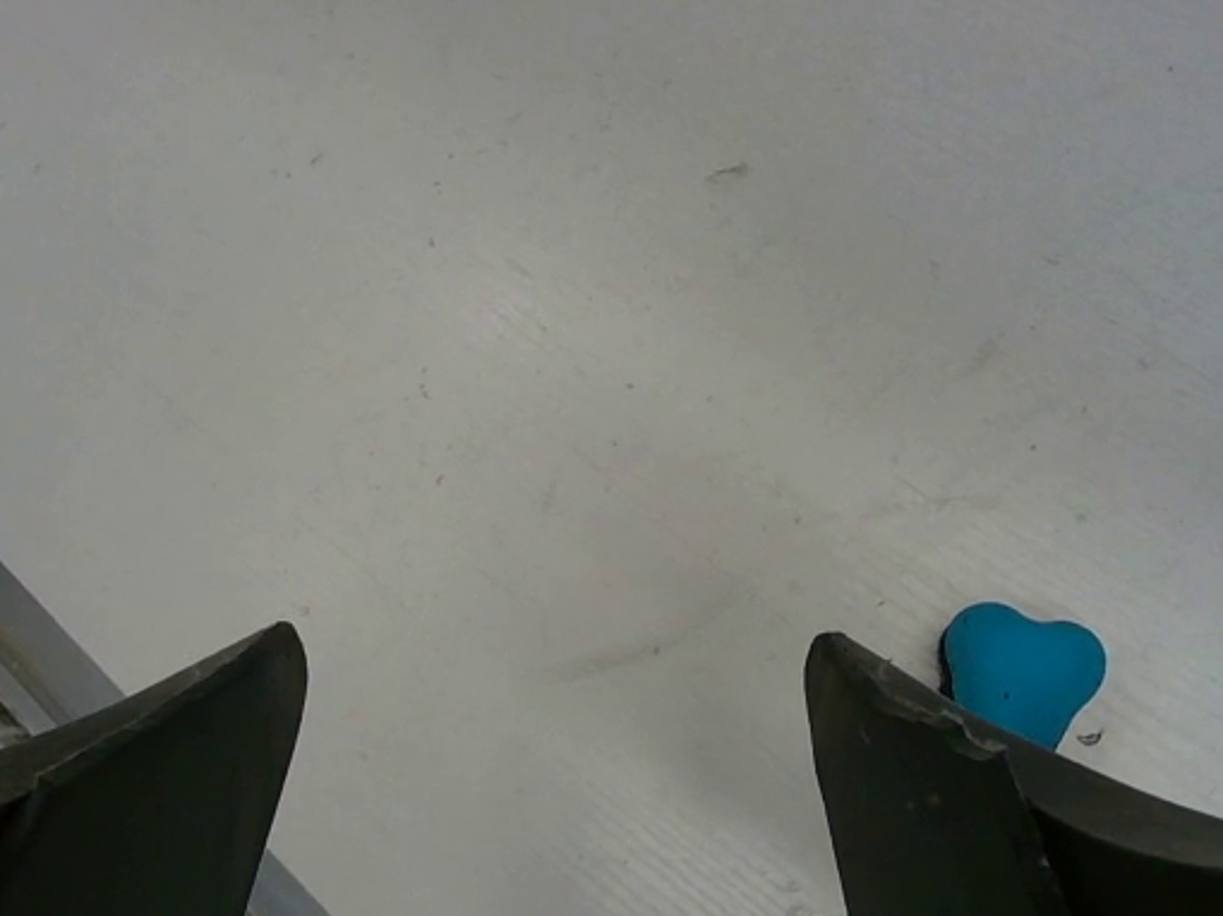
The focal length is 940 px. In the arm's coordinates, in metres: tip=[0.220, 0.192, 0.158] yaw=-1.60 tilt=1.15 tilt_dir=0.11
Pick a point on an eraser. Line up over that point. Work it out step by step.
Eraser: at (1020, 670)
Going straight down, the gripper lands at: (708, 710)
Gap right in the image ≈ 0.085 m
Gap up in the image ≈ 0.008 m
Image right, in the arm's axes = (cos(yaw), sin(yaw)) = (cos(-1.60), sin(-1.60)) = (-0.029, -1.000)
Image up, in the arm's axes = (-sin(yaw), cos(yaw)) = (1.000, -0.029)
Move = gap right · image right + gap up · image up = 0.085 · (-0.029, -1.000) + 0.008 · (1.000, -0.029) = (0.006, -0.085) m
New position = tip + move = (0.220, 0.192) + (0.006, -0.085) = (0.226, 0.107) m
Length of the move = √(0.006² + (-0.085)²) = 0.085 m
Lined up before the move (within 0.02 m)? 0.085 ≥ 0.02, so no
